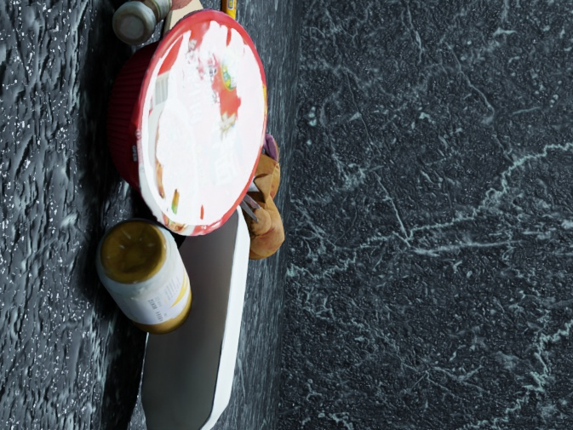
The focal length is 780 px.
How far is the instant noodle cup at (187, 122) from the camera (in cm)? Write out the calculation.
Opposite edges: (191, 13), (191, 235)
Physical span ≈ 19.3 cm
Span in pixels = 235 - 13 = 222 px
Distance from the camera = focal length * physical span / span in pixels = 780 * 19.3 / 222 = 67.8 cm
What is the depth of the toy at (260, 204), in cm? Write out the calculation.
Opposite edges: (265, 134), (274, 253)
Physical span ≈ 18.5 cm
Span in pixels = sqrt((274 - 265)^2 + (253 - 134)^2) = 119 px
Distance from the camera = focal length * physical span / span in pixels = 780 * 18.5 / 119 = 121.3 cm
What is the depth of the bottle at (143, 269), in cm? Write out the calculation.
Opposite edges: (145, 219), (145, 331)
Physical span ≈ 10.0 cm
Span in pixels = 331 - 219 = 112 px
Distance from the camera = focal length * physical span / span in pixels = 780 * 10.0 / 112 = 69.6 cm
